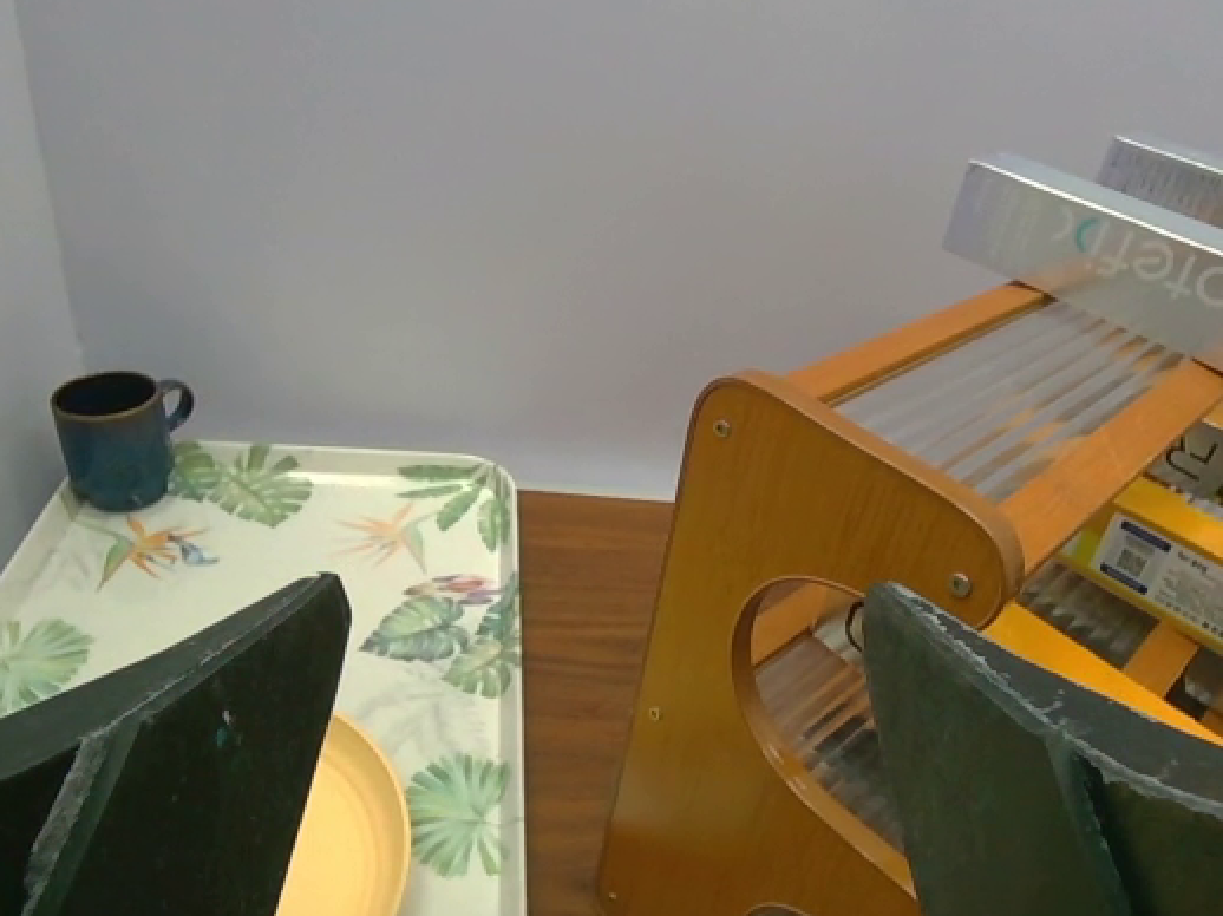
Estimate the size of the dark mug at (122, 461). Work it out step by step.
True size ≈ 9.4 cm
Opposite edges: (122, 371), (122, 511)
Size in pixels = 511 - 371 = 140 px
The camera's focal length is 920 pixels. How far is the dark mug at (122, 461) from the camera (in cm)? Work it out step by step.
Depth = focal length * true size / size in pixels = 920 * 9.4 / 140 = 61.8 cm
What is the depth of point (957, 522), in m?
0.23
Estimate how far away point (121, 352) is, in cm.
67.9
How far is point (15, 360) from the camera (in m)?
0.59
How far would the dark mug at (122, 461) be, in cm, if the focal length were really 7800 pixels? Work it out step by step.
Depth = focal length * true size / size in pixels = 7800 * 9.4 / 140 = 523.7 cm
